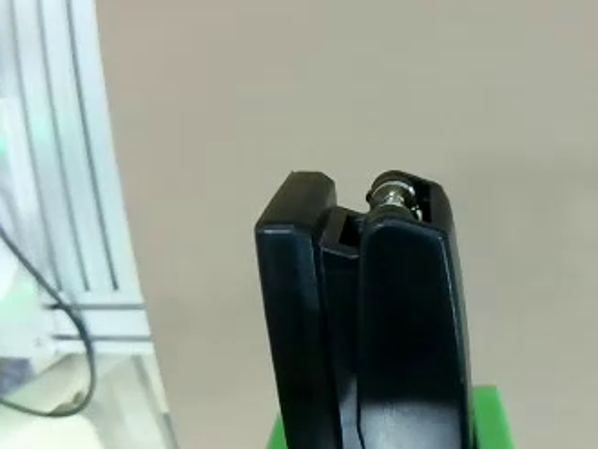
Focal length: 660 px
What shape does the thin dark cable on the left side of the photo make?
It makes a curved, hook-like loop.
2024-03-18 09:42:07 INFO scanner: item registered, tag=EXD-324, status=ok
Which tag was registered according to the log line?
The registered tag was EXD-324.
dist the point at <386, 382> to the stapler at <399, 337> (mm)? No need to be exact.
9
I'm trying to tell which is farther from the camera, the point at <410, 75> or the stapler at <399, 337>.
point at <410, 75>
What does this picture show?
A black object that looks like a stapler stands upright in front of something green, over a plain greyish-beige surface, with pale metal-like rails and a dark cable at the left.
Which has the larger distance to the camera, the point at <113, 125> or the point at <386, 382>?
point at <113, 125>
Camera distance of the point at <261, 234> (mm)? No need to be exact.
103
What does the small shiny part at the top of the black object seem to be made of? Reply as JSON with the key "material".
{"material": "metal"}
